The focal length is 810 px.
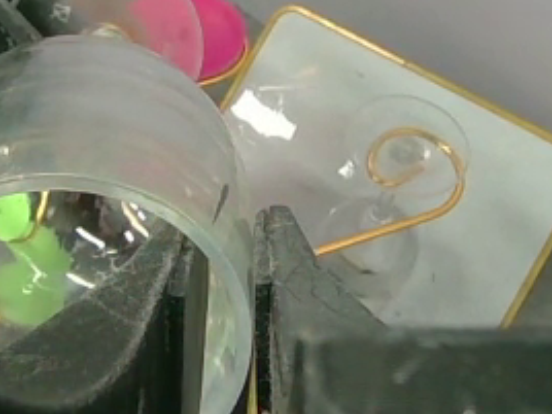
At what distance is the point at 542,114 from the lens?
26.65 inches

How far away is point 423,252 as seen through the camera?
668 millimetres

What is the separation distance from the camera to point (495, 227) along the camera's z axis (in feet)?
2.154

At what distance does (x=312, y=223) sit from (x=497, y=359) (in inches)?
25.74

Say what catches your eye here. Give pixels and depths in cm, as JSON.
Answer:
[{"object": "gold-rimmed white tray", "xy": [480, 176], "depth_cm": 66.1}]

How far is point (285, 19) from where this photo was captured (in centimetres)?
70.6

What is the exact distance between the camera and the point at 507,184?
0.656 metres

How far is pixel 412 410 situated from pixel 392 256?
63.9 cm

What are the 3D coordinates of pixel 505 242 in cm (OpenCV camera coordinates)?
(18.3, 2.7, 65.4)

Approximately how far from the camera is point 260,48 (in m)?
0.709

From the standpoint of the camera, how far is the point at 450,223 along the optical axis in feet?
2.180

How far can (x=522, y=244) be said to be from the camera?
65.1 centimetres

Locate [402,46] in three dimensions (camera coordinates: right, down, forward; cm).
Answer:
(11.8, -15.1, 75.0)
